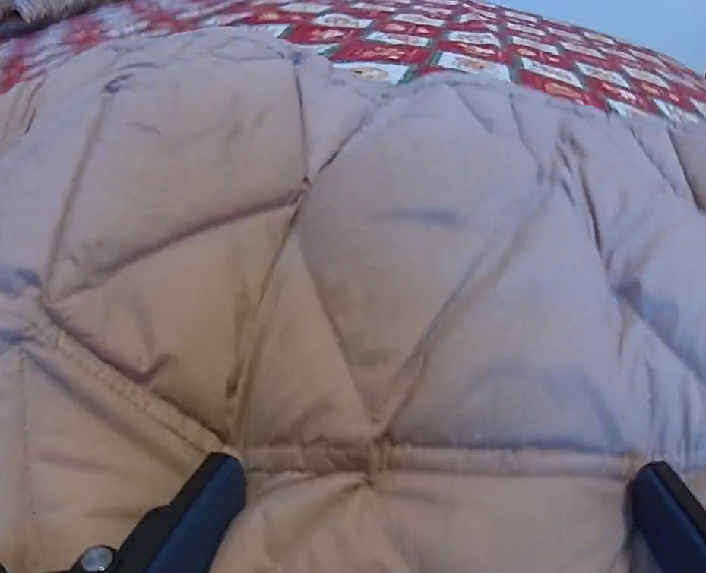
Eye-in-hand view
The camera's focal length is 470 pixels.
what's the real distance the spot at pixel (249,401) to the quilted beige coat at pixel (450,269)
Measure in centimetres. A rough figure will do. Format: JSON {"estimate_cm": 6}
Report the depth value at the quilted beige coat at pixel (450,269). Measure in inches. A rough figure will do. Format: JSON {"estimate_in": 5}
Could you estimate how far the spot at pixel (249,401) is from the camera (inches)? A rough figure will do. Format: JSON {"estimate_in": 4}
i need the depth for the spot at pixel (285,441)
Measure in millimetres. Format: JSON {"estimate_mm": 105}
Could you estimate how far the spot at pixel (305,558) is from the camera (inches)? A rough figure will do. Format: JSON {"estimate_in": 3}
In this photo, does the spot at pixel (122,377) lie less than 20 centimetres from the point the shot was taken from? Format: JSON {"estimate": true}
